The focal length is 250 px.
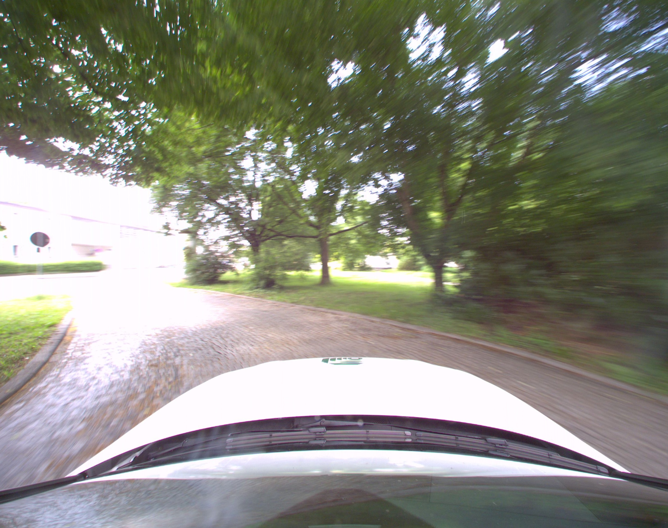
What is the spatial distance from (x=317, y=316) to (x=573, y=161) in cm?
596

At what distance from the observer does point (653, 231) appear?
342cm

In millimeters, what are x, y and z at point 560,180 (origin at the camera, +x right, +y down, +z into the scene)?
(2665, -973, 3001)

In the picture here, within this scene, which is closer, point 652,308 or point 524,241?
point 652,308

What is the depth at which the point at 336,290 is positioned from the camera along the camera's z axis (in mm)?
12025

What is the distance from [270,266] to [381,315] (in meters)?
8.01

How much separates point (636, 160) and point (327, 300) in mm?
7851

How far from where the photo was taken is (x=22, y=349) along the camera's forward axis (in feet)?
14.3

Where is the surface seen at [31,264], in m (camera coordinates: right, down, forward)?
(-35.45, 0.25, 28.80)

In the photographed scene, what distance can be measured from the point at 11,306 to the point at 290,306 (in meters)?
9.09

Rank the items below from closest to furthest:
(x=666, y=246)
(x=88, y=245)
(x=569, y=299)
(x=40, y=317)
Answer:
1. (x=666, y=246)
2. (x=569, y=299)
3. (x=40, y=317)
4. (x=88, y=245)

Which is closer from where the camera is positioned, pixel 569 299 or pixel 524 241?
pixel 569 299

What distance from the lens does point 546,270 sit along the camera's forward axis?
5.44 meters

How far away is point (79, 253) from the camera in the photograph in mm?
40590

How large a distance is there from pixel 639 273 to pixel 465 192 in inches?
128

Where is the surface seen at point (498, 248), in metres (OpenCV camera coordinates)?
(3.47, -0.31, 5.44)

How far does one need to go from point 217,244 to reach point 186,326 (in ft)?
39.8

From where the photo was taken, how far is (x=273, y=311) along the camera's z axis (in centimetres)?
774

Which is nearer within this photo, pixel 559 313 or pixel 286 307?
pixel 559 313

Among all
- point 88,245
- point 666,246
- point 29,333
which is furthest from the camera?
point 88,245

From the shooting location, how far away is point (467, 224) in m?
5.41

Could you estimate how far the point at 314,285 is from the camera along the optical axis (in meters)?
15.2

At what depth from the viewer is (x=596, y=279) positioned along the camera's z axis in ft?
12.5
